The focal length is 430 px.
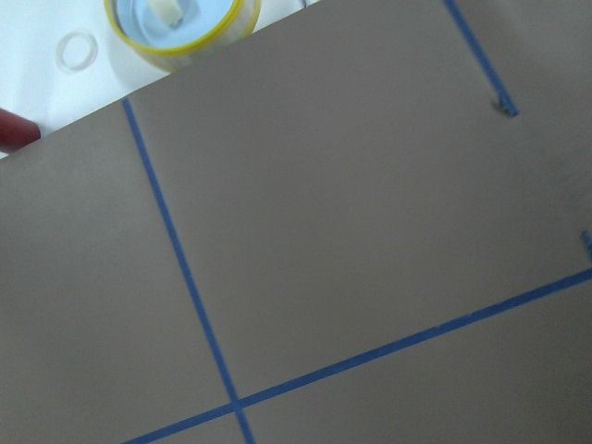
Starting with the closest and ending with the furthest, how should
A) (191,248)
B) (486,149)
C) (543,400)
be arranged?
(543,400), (486,149), (191,248)

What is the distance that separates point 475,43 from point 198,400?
0.503 m

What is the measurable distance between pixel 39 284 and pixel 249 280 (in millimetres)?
273

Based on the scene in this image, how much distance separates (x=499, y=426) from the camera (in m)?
0.414

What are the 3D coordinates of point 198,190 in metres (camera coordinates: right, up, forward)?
(-0.118, 0.041, 0.517)

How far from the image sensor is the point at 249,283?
487 mm

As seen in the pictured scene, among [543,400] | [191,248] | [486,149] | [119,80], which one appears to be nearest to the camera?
[543,400]

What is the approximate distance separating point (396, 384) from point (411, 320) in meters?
0.066

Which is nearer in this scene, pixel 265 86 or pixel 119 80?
pixel 265 86

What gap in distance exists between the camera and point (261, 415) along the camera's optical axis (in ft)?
1.511

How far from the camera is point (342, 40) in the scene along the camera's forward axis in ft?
1.672

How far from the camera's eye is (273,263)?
485 millimetres

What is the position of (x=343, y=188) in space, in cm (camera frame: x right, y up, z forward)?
(5.4, 4.0, 48.3)

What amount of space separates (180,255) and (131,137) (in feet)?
0.548

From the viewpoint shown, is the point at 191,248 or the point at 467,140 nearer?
the point at 467,140

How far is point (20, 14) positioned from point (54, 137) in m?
0.242

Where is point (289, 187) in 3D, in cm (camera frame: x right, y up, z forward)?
(-0.7, 4.2, 49.5)

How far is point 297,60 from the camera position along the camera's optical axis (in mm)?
518

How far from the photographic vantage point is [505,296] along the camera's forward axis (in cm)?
43.1

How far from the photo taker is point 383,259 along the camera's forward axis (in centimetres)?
46.1

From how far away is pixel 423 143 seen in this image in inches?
18.63

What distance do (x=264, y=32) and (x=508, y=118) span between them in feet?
0.992

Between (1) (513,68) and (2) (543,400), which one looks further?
(1) (513,68)
